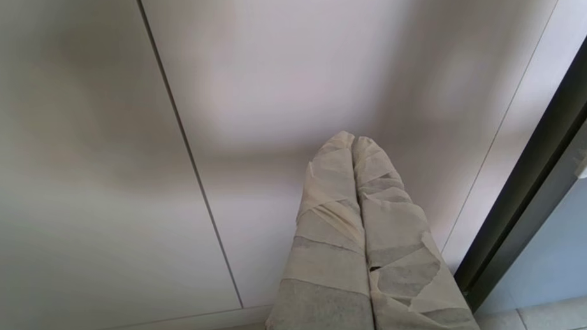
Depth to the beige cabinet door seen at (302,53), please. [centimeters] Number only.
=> 46.2
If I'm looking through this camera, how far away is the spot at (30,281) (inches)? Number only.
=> 28.5
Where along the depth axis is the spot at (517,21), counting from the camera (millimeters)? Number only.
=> 477
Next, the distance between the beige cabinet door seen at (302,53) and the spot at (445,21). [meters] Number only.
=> 0.165
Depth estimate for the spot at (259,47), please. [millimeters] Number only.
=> 448
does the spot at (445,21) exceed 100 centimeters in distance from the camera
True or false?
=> false
